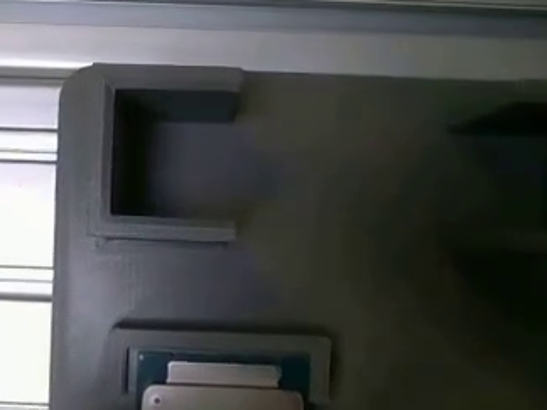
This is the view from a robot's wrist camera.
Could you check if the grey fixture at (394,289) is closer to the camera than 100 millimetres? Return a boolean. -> False
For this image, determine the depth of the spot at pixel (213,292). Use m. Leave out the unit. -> 0.182
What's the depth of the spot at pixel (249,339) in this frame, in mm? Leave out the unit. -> 172
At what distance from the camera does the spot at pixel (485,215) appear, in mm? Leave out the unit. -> 194
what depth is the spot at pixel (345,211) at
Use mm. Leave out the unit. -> 189
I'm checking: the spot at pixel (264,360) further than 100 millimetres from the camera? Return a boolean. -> True
